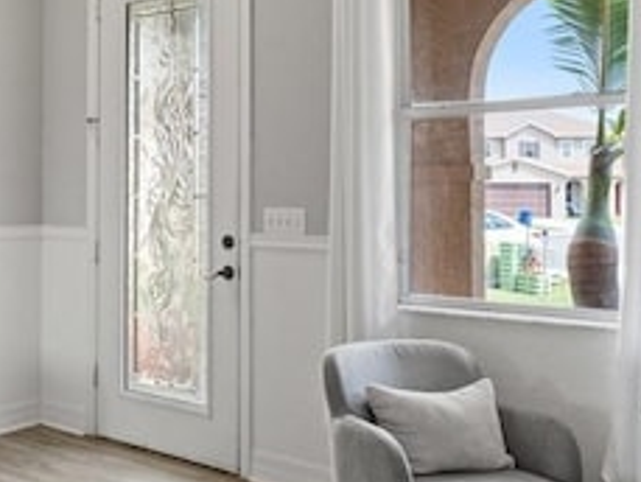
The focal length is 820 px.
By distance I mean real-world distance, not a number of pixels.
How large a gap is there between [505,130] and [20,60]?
2.65m

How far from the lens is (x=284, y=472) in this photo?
149 inches

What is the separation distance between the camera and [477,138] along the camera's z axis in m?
3.50

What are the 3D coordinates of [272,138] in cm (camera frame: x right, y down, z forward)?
(-24, -47, 383)

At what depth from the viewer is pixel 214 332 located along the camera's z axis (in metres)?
4.00

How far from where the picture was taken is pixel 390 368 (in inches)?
120

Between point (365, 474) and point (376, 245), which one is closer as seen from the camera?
point (365, 474)

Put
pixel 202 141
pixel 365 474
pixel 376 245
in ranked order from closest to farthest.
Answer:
pixel 365 474, pixel 376 245, pixel 202 141

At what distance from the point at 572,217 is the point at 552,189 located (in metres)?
0.13

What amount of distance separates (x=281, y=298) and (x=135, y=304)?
946 mm

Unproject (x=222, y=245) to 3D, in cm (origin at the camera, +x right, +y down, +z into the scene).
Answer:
(-49, 2, 397)

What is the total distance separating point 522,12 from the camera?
11.2ft

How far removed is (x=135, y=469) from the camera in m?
3.89

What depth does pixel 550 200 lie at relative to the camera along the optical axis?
335 cm

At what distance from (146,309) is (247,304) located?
0.69 meters

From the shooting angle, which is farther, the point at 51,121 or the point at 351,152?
the point at 51,121

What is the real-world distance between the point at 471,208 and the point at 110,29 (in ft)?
7.03

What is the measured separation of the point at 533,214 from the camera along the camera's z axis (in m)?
3.38

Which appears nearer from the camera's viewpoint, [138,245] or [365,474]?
[365,474]

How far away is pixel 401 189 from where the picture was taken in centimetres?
361

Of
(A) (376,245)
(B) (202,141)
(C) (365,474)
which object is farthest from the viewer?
(B) (202,141)

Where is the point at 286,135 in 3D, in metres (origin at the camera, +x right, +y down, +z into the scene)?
(-0.18, -0.48, 3.79)

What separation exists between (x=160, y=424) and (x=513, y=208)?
2.03 meters
